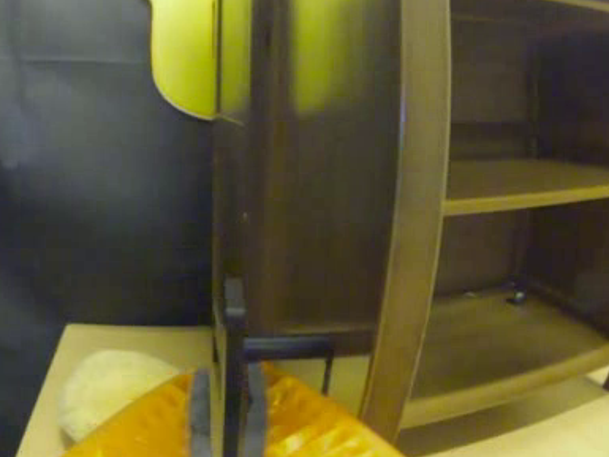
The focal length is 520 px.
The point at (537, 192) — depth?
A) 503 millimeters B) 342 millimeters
A
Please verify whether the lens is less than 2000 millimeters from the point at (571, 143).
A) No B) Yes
B
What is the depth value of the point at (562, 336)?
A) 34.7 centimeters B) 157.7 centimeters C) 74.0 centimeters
C
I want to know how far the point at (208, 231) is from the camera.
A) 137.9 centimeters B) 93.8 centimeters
B
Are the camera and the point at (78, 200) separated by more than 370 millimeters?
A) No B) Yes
B
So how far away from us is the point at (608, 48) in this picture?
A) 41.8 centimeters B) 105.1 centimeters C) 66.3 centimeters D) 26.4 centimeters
C
